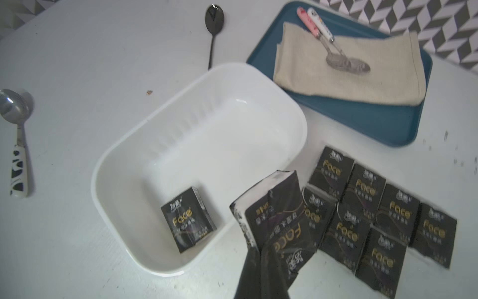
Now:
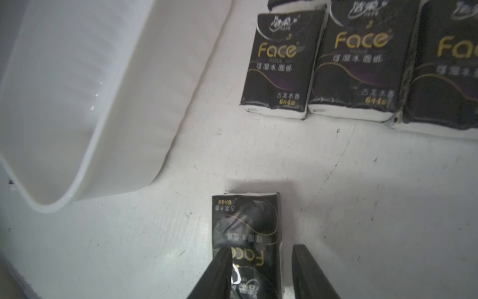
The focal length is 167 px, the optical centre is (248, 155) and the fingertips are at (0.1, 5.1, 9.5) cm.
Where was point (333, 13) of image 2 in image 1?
[338, 211]
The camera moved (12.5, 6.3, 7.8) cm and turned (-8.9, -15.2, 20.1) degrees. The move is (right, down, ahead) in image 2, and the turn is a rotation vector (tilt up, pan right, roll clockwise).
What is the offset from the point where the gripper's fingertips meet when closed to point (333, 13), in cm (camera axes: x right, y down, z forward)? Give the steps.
Same point in image 1: (338, 211)
Lens distortion: small, but non-square pixels can throw off triangulation
Estimated depth ≈ 10.0 cm
Right of the camera ≈ 5.0 cm
Down from the camera ≈ -7.9 cm
From the fingertips = (right, down, depth) − fingertips = (5.0, -7.9, 10.0) − (0.1, 5.1, 9.5) = (4.9, -13.0, 0.5) cm
Between the fingers? no
